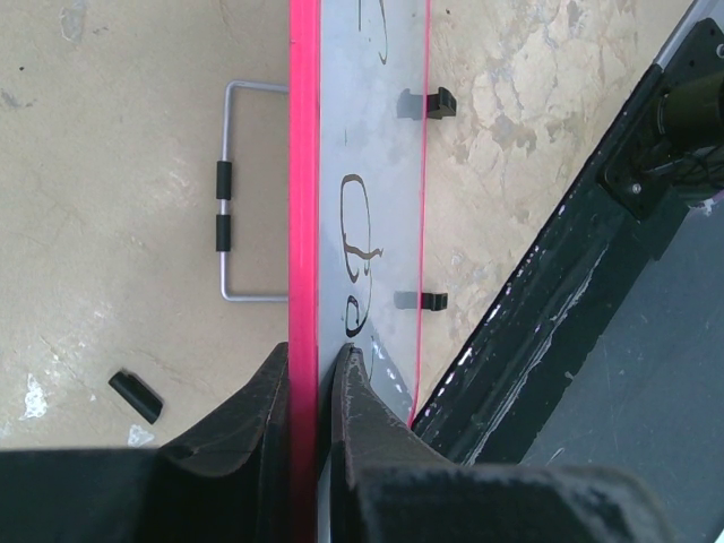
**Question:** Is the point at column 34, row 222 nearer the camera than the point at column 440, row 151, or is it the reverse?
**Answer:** The point at column 34, row 222.

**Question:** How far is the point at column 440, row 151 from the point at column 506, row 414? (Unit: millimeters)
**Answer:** 238mm.

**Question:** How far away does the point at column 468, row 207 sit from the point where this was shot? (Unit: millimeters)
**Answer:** 412mm.

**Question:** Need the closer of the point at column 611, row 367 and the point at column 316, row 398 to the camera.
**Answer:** The point at column 316, row 398.

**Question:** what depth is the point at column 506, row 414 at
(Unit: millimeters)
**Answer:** 437mm.

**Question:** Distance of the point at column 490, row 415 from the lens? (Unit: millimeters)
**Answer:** 431mm.

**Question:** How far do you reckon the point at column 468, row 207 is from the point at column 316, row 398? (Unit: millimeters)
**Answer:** 328mm.

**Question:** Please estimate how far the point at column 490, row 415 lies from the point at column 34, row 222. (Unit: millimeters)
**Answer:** 381mm.

